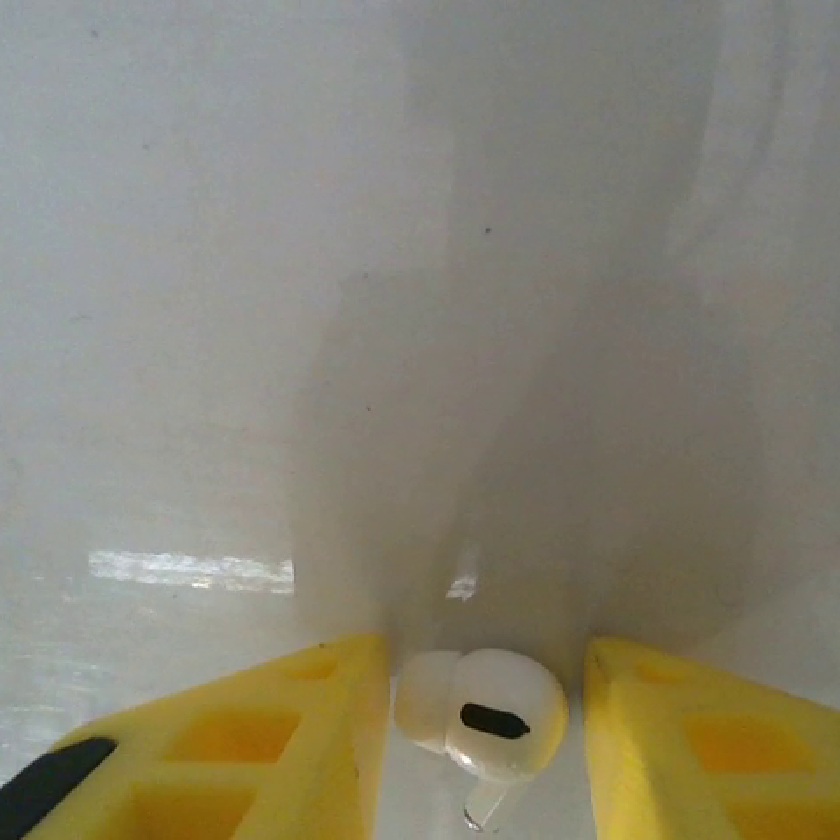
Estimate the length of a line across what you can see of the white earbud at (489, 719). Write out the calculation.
Physical size: about 1.9 cm
Edge pixels: (440, 651), (532, 779)
Size in pixels = sqrt((532 - 440)^2 + (779 - 651)^2) = 158 px
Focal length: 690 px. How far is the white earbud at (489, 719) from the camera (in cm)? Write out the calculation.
Depth = focal length * physical size / size in pixels = 690 * 1.9 / 158 = 8.3 cm
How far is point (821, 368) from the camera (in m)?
0.07
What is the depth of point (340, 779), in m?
0.07
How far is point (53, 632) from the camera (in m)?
0.10
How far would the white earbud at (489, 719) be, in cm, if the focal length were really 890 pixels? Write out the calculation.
Depth = focal length * physical size / size in pixels = 890 * 1.9 / 158 = 10.7 cm
